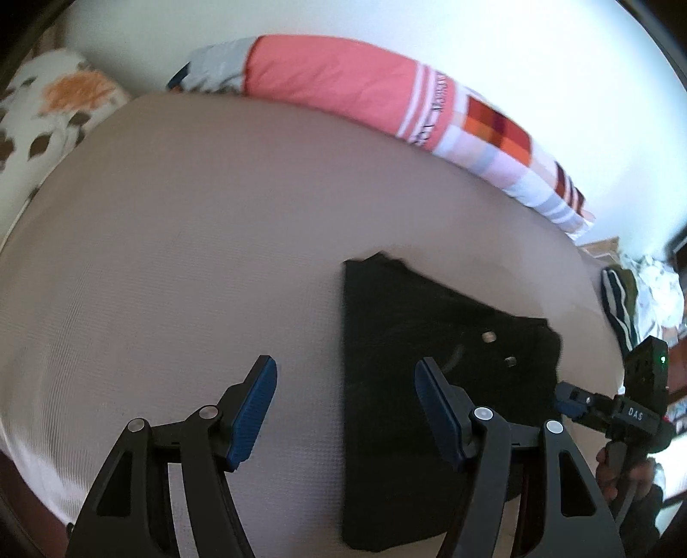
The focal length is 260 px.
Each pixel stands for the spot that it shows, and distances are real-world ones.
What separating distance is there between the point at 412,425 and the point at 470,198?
38.6 centimetres

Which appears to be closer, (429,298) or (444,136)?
(429,298)

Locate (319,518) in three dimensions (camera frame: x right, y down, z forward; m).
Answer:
(-0.018, 0.157, 0.132)

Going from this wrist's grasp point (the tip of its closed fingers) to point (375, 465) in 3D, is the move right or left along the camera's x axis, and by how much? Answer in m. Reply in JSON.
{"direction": "right", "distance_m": 0.021}

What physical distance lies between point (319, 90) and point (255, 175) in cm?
23.3

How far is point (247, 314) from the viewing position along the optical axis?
0.637 feet

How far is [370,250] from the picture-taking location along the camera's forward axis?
0.263 m

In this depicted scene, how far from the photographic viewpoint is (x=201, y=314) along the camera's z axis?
181 mm

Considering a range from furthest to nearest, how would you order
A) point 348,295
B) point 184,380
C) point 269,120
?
point 269,120 → point 348,295 → point 184,380

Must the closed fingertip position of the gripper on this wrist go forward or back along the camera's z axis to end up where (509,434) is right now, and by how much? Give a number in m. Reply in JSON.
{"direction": "back", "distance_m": 0.070}

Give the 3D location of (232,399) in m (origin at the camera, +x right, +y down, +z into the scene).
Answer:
(-0.039, 0.037, 0.080)

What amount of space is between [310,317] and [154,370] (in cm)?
13.0

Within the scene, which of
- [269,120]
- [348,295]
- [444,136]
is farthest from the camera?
[444,136]

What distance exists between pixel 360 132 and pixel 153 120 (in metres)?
0.356

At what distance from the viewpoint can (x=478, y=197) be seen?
16.43 inches

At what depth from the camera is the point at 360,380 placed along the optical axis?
185mm

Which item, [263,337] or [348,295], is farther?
[348,295]

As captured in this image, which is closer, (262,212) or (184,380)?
(184,380)

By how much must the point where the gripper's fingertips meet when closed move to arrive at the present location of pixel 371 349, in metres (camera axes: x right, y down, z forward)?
(0.020, 0.010, 0.067)

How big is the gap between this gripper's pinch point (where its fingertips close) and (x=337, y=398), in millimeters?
70

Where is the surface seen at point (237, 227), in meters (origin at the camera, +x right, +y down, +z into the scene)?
(-0.101, -0.060, 0.229)

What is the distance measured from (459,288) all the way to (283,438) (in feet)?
0.765

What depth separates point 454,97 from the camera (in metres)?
0.342

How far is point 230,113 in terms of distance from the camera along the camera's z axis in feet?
1.074

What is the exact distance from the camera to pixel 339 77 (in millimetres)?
336

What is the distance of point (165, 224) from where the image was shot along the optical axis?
20.5cm

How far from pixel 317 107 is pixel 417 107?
0.573ft
